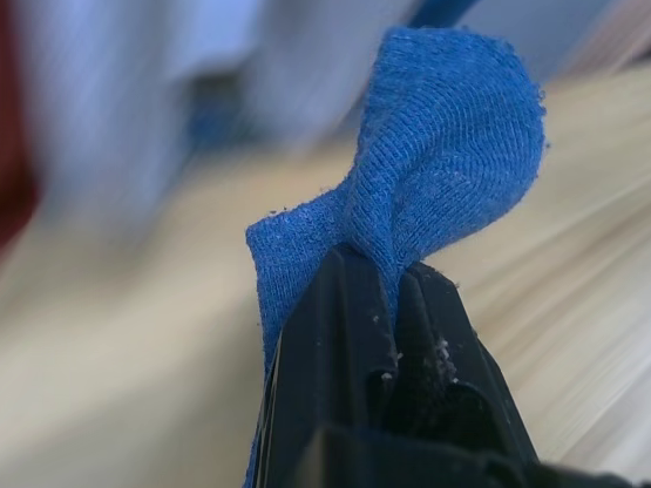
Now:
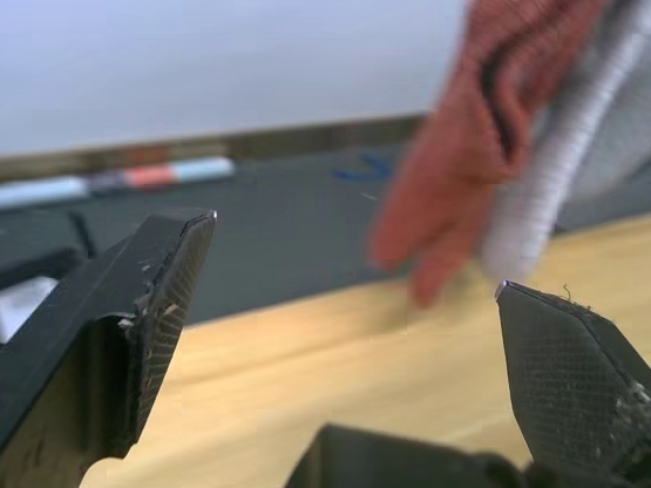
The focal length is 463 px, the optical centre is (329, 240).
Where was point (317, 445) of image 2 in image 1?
on the gripper
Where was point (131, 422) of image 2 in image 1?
on the gripper
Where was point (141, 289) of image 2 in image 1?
on the gripper
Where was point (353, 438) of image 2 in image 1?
on the gripper
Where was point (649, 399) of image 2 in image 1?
on the gripper
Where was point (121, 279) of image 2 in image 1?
on the gripper
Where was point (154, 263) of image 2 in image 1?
on the gripper
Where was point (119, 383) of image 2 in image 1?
on the gripper
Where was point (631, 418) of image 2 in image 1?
on the gripper
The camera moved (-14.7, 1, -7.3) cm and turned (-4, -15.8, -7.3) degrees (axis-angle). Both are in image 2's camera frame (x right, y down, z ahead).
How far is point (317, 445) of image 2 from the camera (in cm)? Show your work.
Match in image 1: it moves with the camera, so can't triangulate
Estimated depth: about 5.4 cm
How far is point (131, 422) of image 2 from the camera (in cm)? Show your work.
Match in image 1: it moves with the camera, so can't triangulate
Estimated depth: about 6.8 cm
